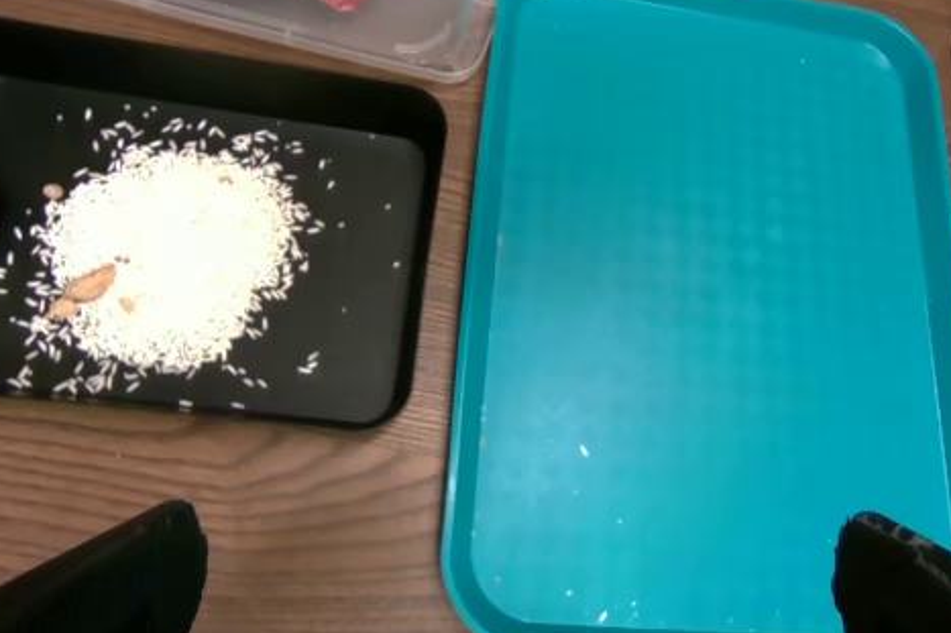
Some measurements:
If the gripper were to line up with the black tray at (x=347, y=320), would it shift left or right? left
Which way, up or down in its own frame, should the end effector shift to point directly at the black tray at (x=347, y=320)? down
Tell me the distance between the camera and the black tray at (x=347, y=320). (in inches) ~13.7 inches
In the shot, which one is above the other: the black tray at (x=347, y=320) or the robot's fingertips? the black tray at (x=347, y=320)
